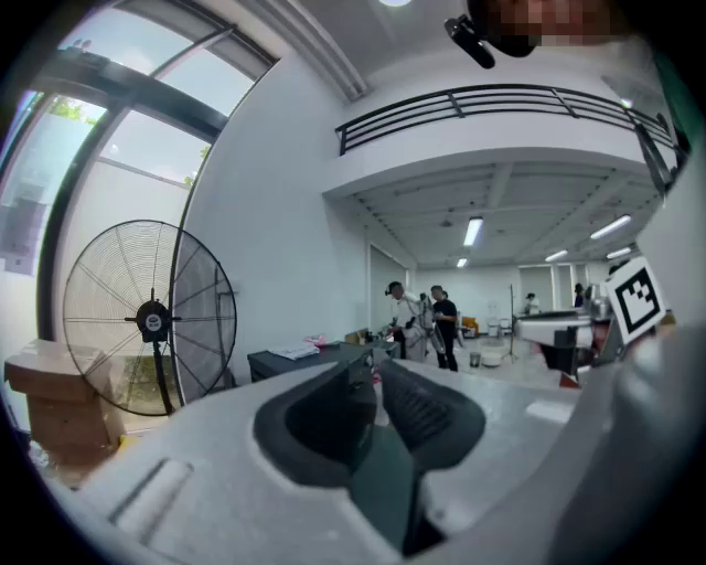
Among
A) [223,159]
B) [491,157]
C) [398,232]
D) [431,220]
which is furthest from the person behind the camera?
[398,232]

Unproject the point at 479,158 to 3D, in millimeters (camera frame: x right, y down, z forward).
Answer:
(1038, -1035, 1064)

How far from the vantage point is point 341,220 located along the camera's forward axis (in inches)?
83.10

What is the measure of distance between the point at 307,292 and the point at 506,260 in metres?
6.306

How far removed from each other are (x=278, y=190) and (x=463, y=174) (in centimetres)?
202.2

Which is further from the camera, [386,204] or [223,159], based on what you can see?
[386,204]

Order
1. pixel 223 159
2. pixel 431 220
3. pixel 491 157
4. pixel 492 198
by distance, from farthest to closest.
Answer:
1. pixel 431 220
2. pixel 492 198
3. pixel 491 157
4. pixel 223 159

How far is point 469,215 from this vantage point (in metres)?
2.468

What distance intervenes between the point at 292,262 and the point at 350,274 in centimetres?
94.5

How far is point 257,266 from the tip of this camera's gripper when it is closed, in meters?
1.268

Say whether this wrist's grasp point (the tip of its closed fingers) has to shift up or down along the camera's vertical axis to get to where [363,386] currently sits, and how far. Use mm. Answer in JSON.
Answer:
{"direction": "down", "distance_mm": 571}

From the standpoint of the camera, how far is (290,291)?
136.9 centimetres

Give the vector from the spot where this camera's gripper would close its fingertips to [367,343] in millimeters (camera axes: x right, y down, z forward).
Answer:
(116, 886, 2161)

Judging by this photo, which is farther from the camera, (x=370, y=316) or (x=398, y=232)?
(x=398, y=232)

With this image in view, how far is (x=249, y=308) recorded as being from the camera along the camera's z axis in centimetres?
104.4

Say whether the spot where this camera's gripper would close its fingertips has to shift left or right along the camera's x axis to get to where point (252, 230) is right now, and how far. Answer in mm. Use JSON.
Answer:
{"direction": "left", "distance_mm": 798}

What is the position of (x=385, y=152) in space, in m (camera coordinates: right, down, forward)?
(0.261, -1.243, 1.414)

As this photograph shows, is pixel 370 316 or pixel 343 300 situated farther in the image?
pixel 370 316

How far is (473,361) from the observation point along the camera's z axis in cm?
278.1

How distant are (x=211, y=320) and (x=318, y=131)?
2.357 m

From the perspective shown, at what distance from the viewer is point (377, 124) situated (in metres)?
1.712

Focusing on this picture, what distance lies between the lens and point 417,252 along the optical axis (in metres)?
4.694

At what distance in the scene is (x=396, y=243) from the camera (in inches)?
155.31

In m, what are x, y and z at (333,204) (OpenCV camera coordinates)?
(-0.319, -0.920, 1.976)

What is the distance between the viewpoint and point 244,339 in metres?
0.978

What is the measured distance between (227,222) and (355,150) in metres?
1.520

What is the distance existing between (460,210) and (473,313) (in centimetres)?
414.7
